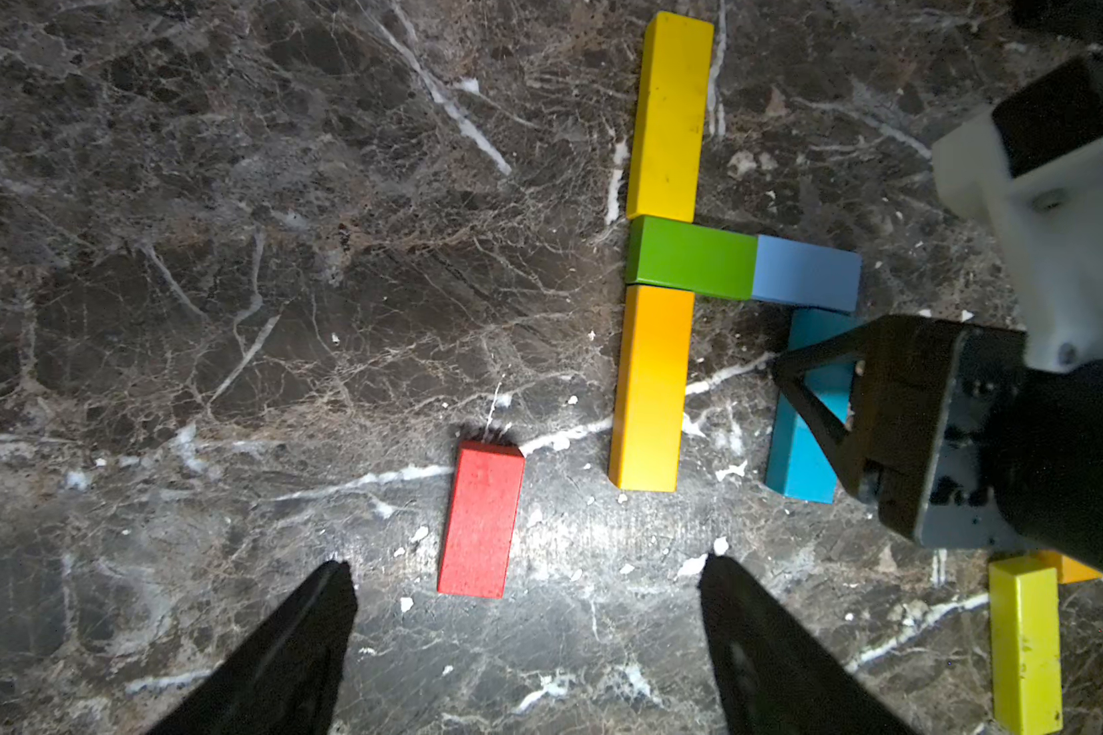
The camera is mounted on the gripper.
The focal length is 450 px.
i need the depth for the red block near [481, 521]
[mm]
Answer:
~200 mm
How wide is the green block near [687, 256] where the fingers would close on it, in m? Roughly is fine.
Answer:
~0.03 m
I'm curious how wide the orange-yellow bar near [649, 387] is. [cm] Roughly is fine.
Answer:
~3 cm
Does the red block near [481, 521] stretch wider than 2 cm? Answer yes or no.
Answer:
yes
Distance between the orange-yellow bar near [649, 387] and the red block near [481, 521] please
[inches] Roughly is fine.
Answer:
~4 in
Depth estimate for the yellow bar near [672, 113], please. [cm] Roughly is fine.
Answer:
~21 cm
